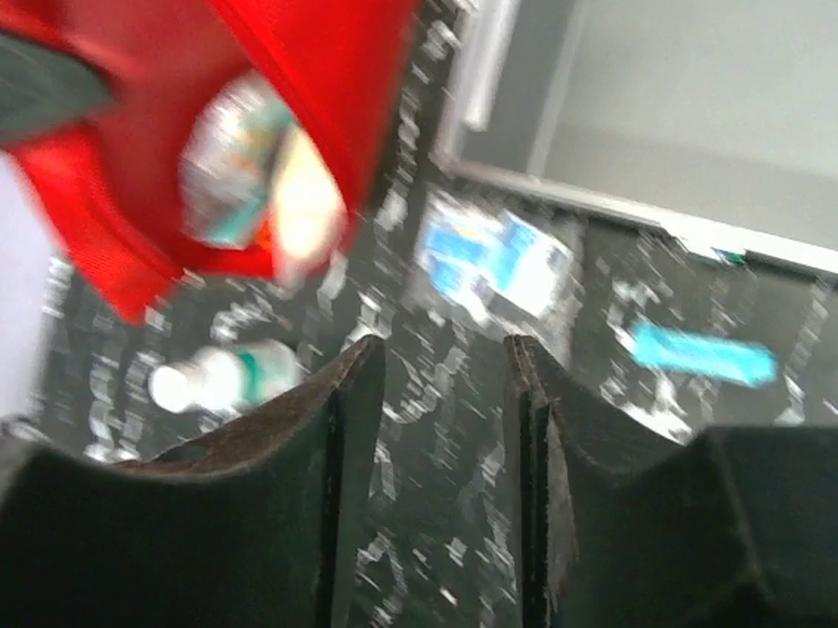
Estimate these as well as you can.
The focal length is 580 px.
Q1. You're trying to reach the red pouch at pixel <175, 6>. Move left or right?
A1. left

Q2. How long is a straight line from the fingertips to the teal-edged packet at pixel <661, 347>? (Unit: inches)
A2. 9.0

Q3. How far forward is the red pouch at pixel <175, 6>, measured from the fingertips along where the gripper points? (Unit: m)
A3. 0.083

